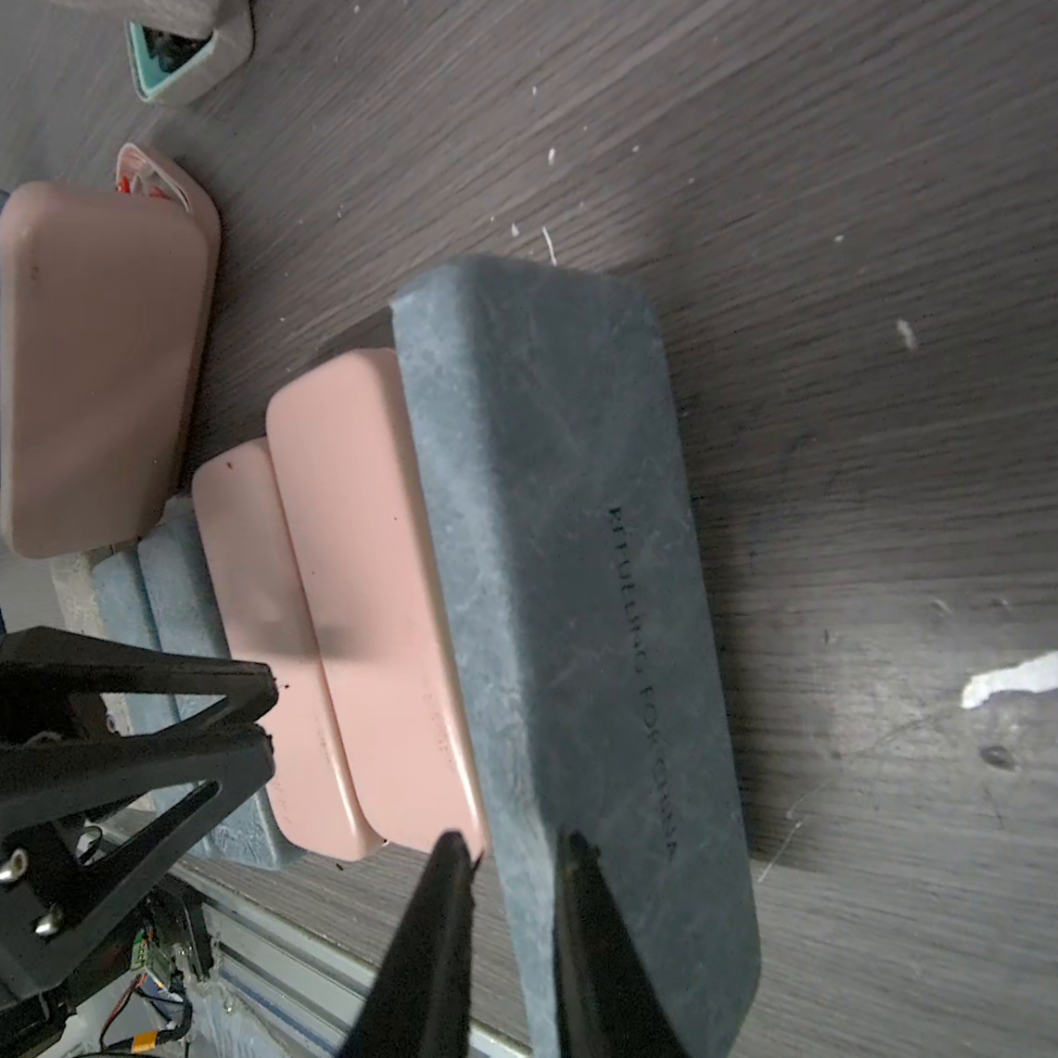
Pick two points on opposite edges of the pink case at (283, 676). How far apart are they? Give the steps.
Physical size: about 16.2 cm
Opposite edges: (220, 455), (336, 858)
Apparent size = sqrt((336 - 220)^2 + (858 - 455)^2) = 419 px
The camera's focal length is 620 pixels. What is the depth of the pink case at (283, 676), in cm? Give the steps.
Distance = focal length * physical size / apparent size = 620 * 16.2 / 419 = 24.0 cm
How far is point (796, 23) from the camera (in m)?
0.13
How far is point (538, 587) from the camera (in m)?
0.10
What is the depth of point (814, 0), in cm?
13.1
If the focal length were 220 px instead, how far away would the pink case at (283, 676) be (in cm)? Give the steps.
Distance = focal length * physical size / apparent size = 220 * 16.2 / 419 = 8.5 cm
